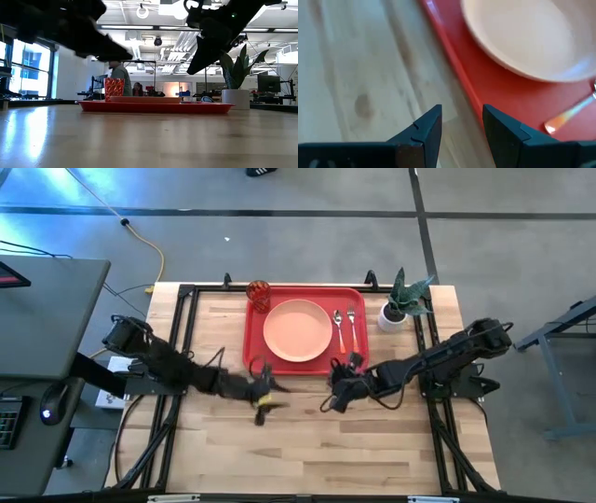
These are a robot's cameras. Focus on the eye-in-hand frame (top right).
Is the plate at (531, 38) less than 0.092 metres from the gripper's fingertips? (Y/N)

N

